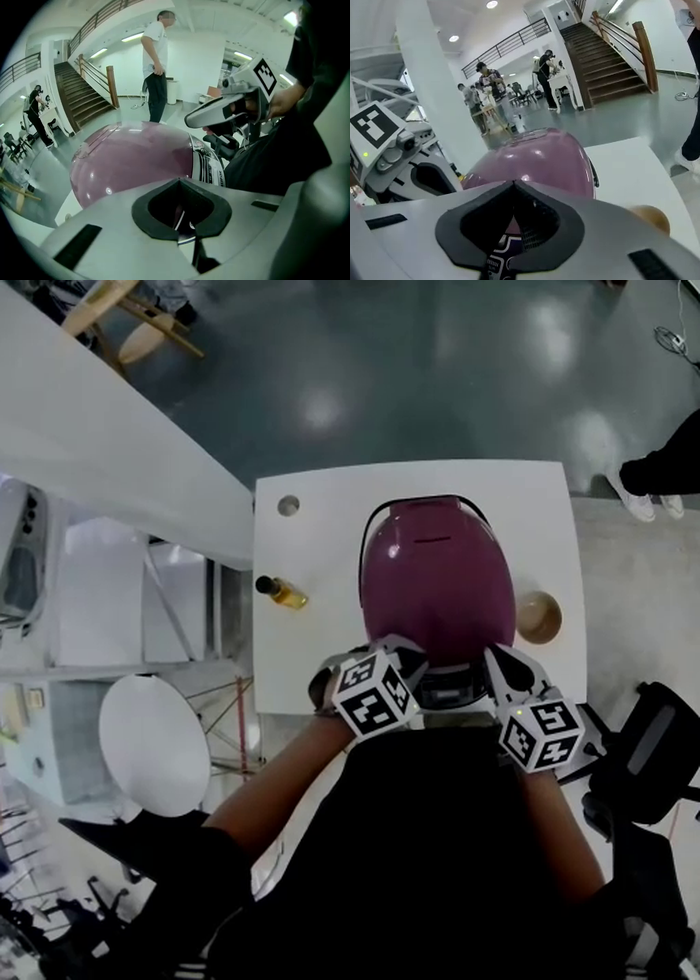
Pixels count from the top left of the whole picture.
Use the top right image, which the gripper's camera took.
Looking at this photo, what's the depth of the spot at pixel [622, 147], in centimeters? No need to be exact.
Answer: About 45 cm from the camera.
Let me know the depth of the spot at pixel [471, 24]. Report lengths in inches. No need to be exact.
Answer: Looks like 187 in.
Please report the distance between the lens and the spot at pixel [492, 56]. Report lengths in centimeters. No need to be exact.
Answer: 569 cm.
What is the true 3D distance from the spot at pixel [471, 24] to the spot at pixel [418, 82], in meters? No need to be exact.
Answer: Estimated: 7.71 m.
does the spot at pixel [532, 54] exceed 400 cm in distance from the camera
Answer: yes
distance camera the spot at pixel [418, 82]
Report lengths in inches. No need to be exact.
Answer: 24 in from the camera.
